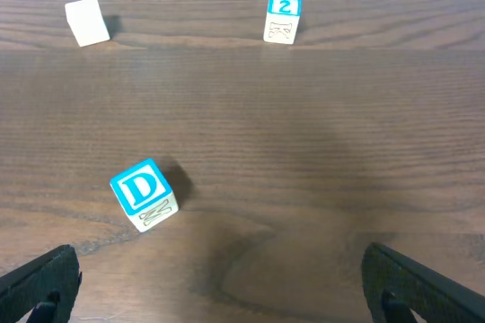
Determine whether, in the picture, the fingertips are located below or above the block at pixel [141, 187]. The fingertips appear below the block at pixel [141, 187] in the picture.
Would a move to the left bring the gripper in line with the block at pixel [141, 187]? Yes.
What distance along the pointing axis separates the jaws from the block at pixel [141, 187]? Looks like 82 mm.
